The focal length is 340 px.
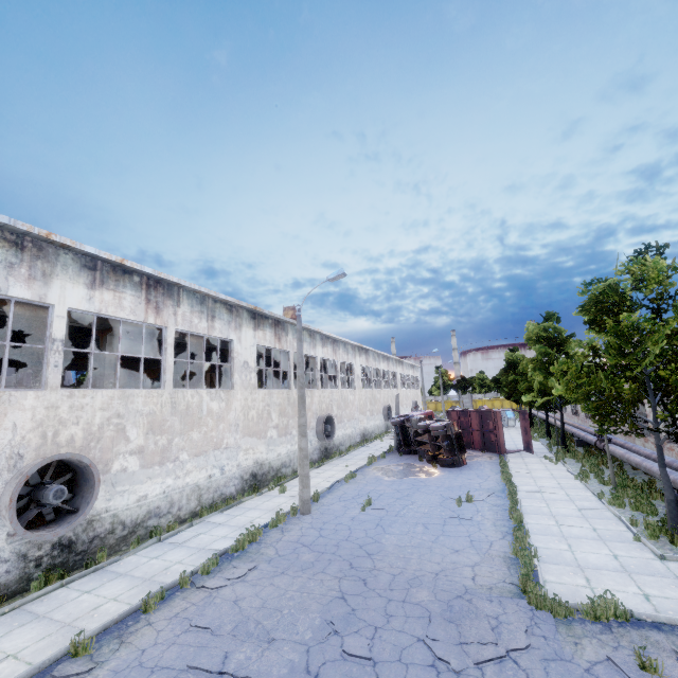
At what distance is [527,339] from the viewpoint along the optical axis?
25172 millimetres

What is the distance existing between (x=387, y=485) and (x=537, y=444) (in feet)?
57.3

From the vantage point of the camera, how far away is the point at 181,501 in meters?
13.9

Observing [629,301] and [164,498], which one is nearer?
[629,301]

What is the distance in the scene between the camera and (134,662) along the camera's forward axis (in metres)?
6.40

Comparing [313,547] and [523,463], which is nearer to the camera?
[313,547]

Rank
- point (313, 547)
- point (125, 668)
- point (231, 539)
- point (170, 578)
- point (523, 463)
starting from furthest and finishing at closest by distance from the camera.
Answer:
point (523, 463) > point (231, 539) > point (313, 547) > point (170, 578) > point (125, 668)

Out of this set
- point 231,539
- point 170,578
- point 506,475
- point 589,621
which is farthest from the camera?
point 506,475

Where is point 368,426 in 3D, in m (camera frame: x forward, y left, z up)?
(36.06, -3.10, -9.30)

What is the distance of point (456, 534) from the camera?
11.4 metres

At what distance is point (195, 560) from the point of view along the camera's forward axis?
10.4 m

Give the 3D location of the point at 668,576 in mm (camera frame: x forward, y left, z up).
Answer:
(8266, -8046, -5799)

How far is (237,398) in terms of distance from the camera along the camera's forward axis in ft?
58.2

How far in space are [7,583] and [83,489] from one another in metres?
2.48

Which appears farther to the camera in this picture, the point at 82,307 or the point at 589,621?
the point at 82,307

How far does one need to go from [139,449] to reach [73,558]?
11.4 feet

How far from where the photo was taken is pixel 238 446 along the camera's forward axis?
17.4 metres

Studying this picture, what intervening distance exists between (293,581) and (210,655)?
2897 mm

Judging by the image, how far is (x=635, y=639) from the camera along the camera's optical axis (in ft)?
20.6

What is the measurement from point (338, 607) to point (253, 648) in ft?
6.64

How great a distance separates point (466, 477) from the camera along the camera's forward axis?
739 inches

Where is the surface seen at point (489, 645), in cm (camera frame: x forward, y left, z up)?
(632, -281, -571)

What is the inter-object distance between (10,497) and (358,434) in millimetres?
27227
